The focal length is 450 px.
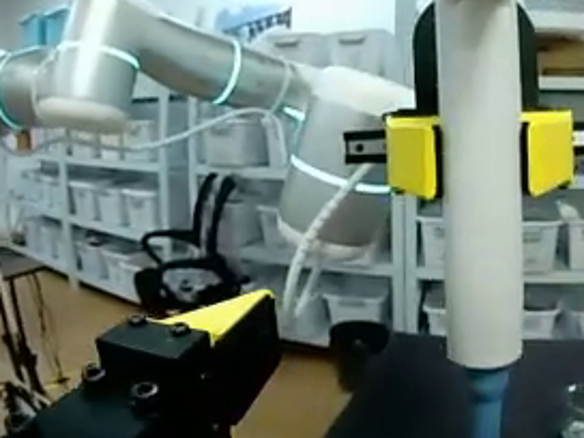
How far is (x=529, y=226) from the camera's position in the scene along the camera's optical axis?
163.2 centimetres

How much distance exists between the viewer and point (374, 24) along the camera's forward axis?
2.362m

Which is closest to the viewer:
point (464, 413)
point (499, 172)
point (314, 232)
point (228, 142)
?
point (499, 172)

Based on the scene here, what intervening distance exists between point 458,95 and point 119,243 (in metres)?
3.288

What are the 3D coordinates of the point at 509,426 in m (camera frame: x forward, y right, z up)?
(0.495, 0.253, -0.280)

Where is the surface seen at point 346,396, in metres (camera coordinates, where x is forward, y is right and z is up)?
(1.910, 0.193, -0.788)

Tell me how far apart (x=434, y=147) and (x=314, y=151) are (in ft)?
0.916

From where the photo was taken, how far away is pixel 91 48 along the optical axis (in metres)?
0.497

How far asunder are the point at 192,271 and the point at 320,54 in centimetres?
116.6

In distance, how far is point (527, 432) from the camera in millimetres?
471

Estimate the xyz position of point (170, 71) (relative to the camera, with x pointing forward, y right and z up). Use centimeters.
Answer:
(59.1, -17.6, 18.9)

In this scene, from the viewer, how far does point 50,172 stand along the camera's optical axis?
11.232 ft

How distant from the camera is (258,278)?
99.69 inches

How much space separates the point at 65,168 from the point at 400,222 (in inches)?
100.24

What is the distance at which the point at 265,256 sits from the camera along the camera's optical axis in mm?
2317

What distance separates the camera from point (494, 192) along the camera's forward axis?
11.1 centimetres

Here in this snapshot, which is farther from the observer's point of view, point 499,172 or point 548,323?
point 548,323

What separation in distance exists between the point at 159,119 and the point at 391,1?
1.510 meters

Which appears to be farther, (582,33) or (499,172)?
(582,33)

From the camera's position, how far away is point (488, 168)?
11.0cm

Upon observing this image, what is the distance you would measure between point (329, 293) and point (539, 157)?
7.129ft

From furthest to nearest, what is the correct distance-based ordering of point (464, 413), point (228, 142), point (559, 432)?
point (228, 142) > point (464, 413) > point (559, 432)

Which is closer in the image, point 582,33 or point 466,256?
point 466,256
